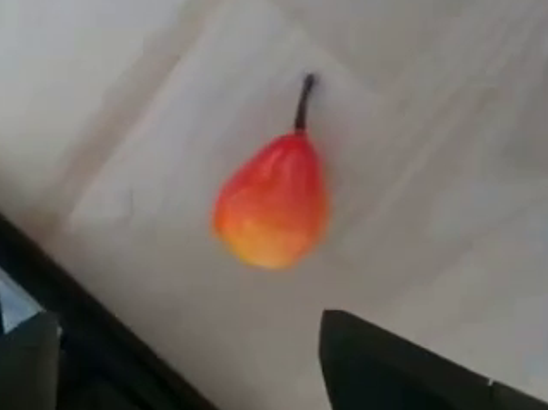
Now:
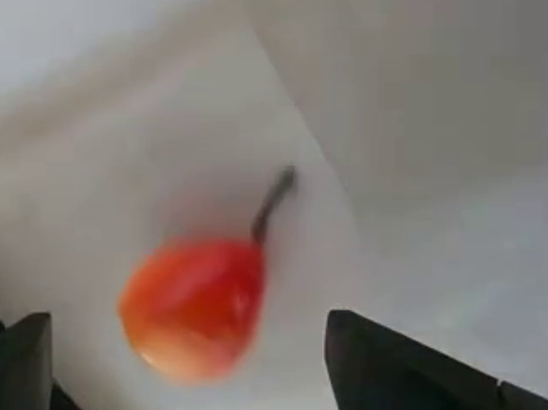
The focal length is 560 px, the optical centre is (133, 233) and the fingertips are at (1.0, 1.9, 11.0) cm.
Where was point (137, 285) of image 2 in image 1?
[218, 201]
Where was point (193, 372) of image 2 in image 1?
[284, 248]
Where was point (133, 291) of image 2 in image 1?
[219, 203]
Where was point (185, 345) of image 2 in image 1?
[271, 227]
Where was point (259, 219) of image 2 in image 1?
[298, 114]
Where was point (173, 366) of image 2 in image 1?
[265, 246]
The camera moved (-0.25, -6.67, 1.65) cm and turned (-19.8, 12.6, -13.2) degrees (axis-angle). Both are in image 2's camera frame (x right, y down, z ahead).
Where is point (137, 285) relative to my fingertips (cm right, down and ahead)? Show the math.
Match in image 1: (218, 201)
Lens distortion: small
Without the rotation = (218, 201) rotated by (19.8, -12.6, 13.2) degrees = (125, 5)
Shift in y = 5 - 285 = -280 px
Pixels from centre = 5 - 233 = -228 px
Depth = (focal length × move down - pixels from centre × move ahead) / shift = (560 × (-6.67) - (-228) × 1.65) / (-280) = (-3735.2 - (-376.2)) / (-280) = -3359 / (-280) = 12.0 cm
Right of the camera = (x - centre x) × depth / focal length = (137 - 133) × 12.0 / 560 = 0.1 cm
Down from the camera = (y - centre y) × depth / focal length = (285 - 233) × 12.0 / 560 = 1.1 cm
From the fingertips = (right, down, depth) - fingertips = (0.1, 1.1, 12.0) - (1.0, 1.9, 11.0) = (-0.9, -0.8, 1.0) cm
If I closed now, would that point be between the fingertips? maybe
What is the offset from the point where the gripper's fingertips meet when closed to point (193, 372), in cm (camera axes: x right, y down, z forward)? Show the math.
Match in image 1: (284, 248)
Lens distortion: small
Without the rotation = (284, 248) rotated by (19.8, -12.6, 13.2) degrees = (176, 73)
Shift in y = 73 - 372 = -299 px
Pixels from centre = 73 - 233 = -160 px
Depth = (focal length × move down - pixels from centre × move ahead) / shift = (560 × (-6.67) - (-160) × 1.65) / (-299) = (-3735.2 - (-264)) / (-299) = -3471.2 / (-299) = 11.6 cm
Right of the camera = (x - centre x) × depth / focal length = (193 - 133) × 11.6 / 560 = 1.2 cm
Down from the camera = (y - centre y) × depth / focal length = (372 - 233) × 11.6 / 560 = 2.9 cm
From the fingertips = (right, down, depth) - fingertips = (1.2, 2.9, 11.6) - (1.0, 1.9, 11.0) = (0.2, 1.0, 0.6) cm
If I closed now, would that point be between the fingertips? maybe
